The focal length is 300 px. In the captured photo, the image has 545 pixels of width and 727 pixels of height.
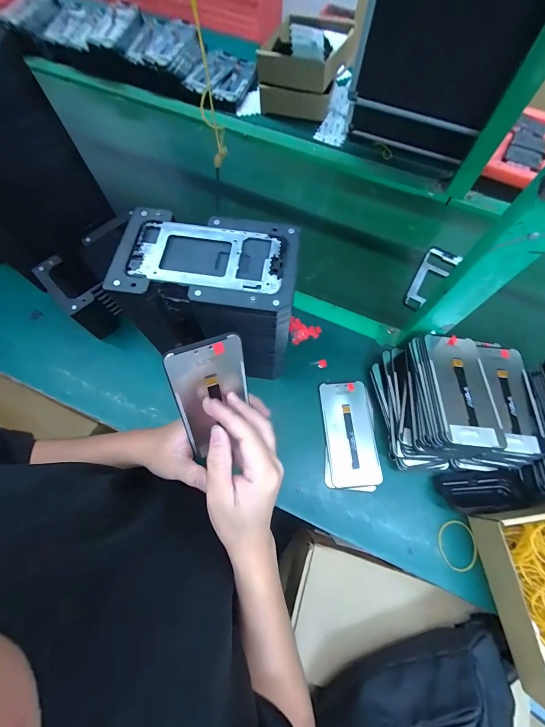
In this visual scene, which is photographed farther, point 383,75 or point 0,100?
point 383,75

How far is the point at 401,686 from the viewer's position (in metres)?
0.35

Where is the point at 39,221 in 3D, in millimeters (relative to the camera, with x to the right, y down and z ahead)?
(-345, -211, 438)

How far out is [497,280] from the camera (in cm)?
31.5

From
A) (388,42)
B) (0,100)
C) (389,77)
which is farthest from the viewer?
(389,77)

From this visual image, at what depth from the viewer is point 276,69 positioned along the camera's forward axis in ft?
2.12

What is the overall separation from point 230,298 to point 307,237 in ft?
1.36

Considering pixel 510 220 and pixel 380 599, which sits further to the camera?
pixel 380 599

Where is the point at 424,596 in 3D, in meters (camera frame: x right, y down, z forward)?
(0.216, 0.332, 0.421)

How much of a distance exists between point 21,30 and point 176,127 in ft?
1.27

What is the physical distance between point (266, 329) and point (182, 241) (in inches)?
5.21

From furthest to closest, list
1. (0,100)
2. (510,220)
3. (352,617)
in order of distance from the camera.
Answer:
(352,617)
(0,100)
(510,220)

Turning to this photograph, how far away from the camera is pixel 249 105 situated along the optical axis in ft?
2.46

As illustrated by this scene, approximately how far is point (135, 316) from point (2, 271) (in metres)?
0.43

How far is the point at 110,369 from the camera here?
514 mm

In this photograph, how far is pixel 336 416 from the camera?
0.46m

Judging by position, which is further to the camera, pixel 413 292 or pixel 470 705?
pixel 413 292

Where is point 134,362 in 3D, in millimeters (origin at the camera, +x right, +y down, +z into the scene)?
(-243, -1, 520)

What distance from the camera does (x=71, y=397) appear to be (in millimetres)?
486

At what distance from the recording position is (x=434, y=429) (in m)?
0.37

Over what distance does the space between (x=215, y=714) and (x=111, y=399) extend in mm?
413

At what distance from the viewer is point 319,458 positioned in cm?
44.3

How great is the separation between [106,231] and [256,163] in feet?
1.55
